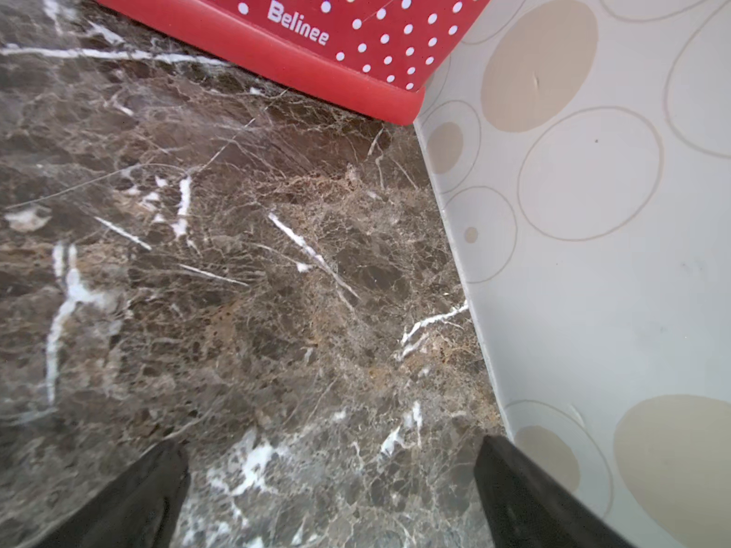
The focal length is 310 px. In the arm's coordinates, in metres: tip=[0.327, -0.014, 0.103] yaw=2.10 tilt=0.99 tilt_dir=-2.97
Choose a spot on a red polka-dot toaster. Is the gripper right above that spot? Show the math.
Red polka-dot toaster: pixel (322, 43)
Going straight down, the gripper lands at: (256, 443)
Error right in the image ≈ 0.006 m
Error up in the image ≈ 0.243 m
Image right, in the arm's axes = (cos(yaw), sin(yaw)) = (cos(2.10), sin(2.10)) = (-0.505, 0.863)
Image up, in the arm's axes = (-sin(yaw), cos(yaw)) = (-0.863, -0.505)
Move = error right × image right + error up × image up = 0.006 × (-0.505, 0.863) + 0.243 × (-0.863, -0.505) = (-0.213, -0.118) m
Target = tip + move = (0.327, -0.014) + (-0.213, -0.118) = (0.114, -0.132) m
Length of the move = √((-0.213)² + (-0.118)²) = 0.244 m
Lined up (within 0.02 m)? 0.244 ≥ 0.02, so no
